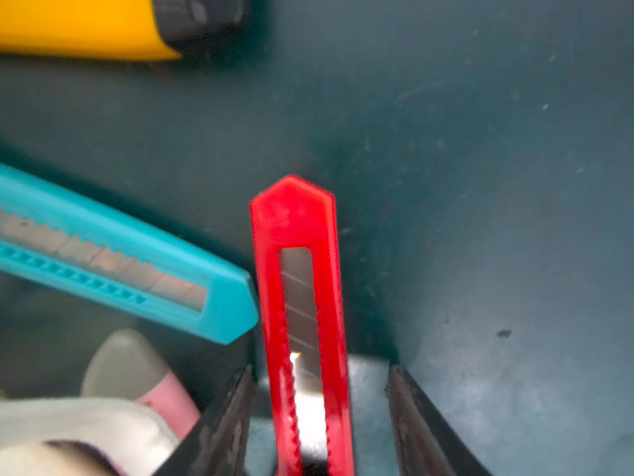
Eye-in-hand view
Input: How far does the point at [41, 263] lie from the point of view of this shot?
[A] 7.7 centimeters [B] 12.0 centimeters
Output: [A] 7.7 centimeters
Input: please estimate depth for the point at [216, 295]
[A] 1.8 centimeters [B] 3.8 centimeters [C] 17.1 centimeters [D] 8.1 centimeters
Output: [D] 8.1 centimeters
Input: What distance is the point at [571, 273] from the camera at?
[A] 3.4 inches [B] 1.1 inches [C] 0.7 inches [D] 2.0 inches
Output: [A] 3.4 inches
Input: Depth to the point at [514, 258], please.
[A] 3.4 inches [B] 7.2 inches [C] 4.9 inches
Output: [A] 3.4 inches
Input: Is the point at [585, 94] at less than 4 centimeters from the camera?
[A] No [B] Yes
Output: [A] No
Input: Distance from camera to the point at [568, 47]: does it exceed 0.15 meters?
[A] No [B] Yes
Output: [A] No
